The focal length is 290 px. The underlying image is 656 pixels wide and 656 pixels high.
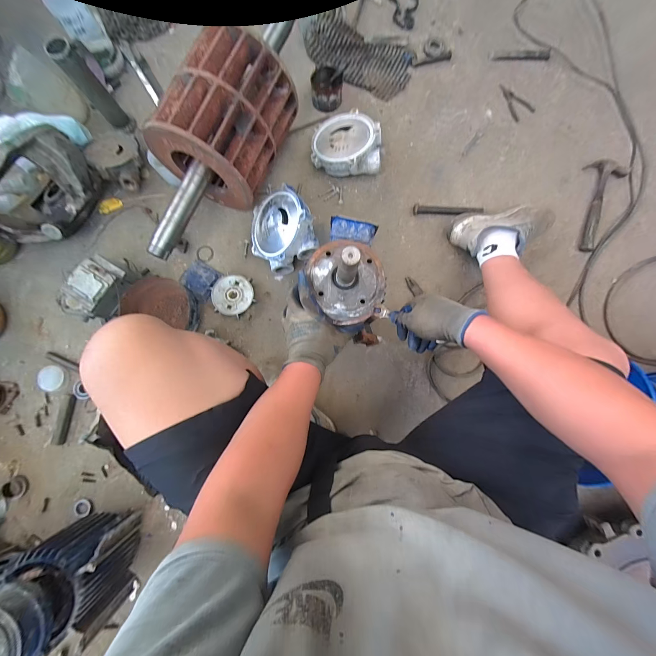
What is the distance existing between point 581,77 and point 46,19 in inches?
71.47

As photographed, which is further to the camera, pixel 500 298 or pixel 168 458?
pixel 500 298

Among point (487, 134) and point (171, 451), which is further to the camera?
point (487, 134)

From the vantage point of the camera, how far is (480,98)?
0.99 metres

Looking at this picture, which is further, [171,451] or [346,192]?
[346,192]

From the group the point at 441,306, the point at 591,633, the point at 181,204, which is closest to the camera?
the point at 591,633

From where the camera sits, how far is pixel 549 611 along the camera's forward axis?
0.20 metres

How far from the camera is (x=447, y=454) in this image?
18.62 inches

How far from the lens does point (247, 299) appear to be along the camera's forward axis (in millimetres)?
868

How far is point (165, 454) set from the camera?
14.42 inches

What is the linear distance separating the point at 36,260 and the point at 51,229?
255 millimetres

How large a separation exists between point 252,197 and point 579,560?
0.88 m

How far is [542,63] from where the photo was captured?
3.292ft

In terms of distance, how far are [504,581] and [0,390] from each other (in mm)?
1327

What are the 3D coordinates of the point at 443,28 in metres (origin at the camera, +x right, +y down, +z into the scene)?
(0.406, -1.057, 1.020)

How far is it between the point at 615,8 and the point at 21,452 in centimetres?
251.1

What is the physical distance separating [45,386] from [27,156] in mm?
630

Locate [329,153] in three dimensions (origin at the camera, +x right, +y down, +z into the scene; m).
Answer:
(0.003, -0.523, 0.868)

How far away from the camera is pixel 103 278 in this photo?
2.496 ft

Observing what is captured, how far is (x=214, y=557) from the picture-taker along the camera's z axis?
229mm

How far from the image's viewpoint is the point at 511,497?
41.7 centimetres

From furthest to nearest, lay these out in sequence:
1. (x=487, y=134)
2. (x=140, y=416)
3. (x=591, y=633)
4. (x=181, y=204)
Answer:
(x=487, y=134)
(x=181, y=204)
(x=140, y=416)
(x=591, y=633)

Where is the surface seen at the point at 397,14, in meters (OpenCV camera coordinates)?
(0.245, -1.105, 1.018)
